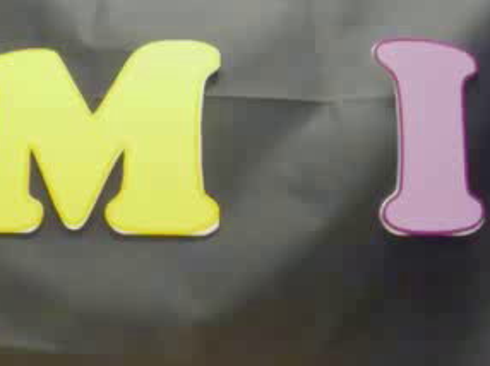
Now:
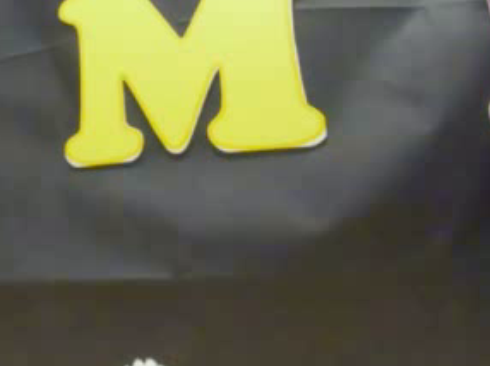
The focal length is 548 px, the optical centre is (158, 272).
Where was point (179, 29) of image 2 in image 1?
[91, 105]
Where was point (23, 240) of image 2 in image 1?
out of view
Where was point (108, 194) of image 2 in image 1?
[4, 261]
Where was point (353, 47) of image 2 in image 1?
[258, 138]
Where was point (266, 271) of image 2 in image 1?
[146, 349]
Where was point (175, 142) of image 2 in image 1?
[73, 219]
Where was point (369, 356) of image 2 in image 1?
out of view
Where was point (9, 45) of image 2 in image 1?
out of view
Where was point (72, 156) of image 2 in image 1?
out of view
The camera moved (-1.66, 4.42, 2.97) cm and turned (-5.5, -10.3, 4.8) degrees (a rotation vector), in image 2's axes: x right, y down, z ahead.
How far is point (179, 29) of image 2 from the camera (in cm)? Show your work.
In image 1: (91, 105)
Lens distortion: too large to triangulate
Depth by eye ~ 70.4 cm
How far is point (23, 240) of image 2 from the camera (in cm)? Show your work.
In image 1: out of view, so can't triangulate
Depth by eye ~ 77.9 cm
